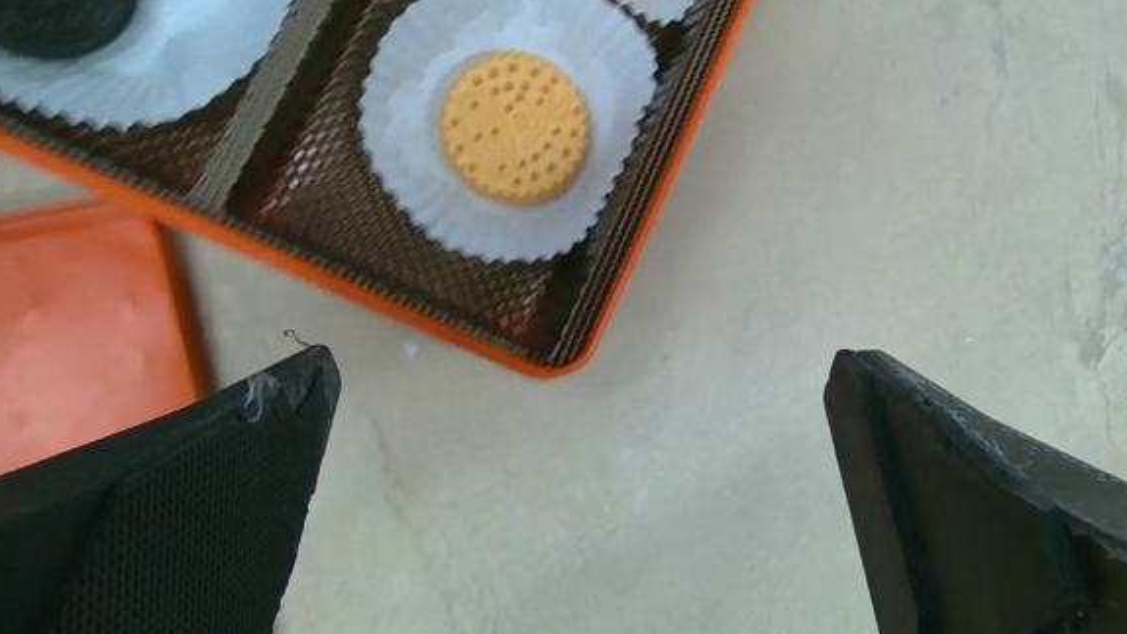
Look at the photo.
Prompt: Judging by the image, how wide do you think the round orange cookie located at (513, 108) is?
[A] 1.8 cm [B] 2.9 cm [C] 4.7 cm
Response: C

